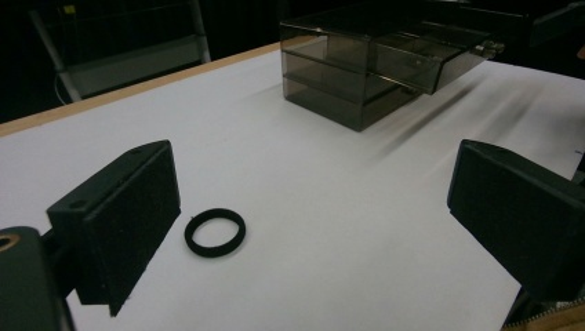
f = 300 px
Q: From where this photo was taken, how far away is the spot at pixel <225, 130> in centimetres?
A: 36.4 cm.
Q: I'd like to know which is nearer the camera: the spot at pixel <240, 162> or the spot at pixel <138, 95>.
A: The spot at pixel <240, 162>.
Q: From the spot at pixel <225, 130>, how far is the spot at pixel <399, 126> in centimetres?
A: 21.0 cm.
Q: Give me the range from the camera to the spot at pixel <530, 272>. Answer in centimetres.
A: 6.9 cm.
